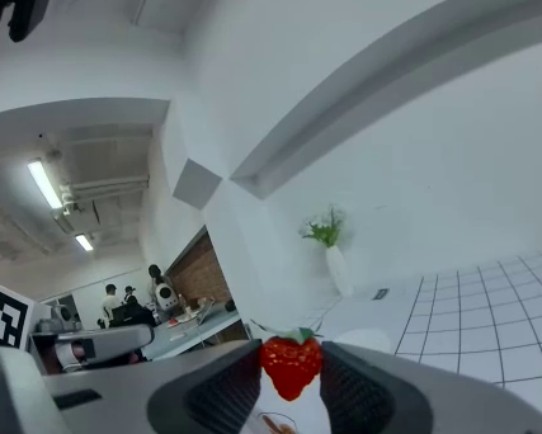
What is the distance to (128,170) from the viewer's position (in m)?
2.798

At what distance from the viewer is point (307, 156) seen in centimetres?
81.8

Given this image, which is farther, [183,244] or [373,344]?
[183,244]

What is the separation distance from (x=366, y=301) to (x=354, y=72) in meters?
0.765

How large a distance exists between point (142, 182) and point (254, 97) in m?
2.807

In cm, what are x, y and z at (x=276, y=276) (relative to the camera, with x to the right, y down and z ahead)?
(2.3, 30.2, 94.7)

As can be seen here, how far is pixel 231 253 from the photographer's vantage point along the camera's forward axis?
1059 mm

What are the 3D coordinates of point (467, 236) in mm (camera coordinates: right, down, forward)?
(588, 37, 405)

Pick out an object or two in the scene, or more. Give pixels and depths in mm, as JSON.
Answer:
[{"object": "red strawberry", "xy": [292, 366], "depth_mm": 85}]

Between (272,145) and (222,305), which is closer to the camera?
(272,145)

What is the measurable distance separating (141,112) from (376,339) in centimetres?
167.9

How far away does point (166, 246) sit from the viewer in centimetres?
254.7

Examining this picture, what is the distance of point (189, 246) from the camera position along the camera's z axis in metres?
1.955

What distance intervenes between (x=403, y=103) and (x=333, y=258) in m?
0.593

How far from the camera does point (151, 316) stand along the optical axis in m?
1.902

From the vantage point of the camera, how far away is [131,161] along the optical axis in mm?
2699

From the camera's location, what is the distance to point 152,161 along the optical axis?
249.5 centimetres

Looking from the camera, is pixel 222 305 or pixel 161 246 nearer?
pixel 222 305
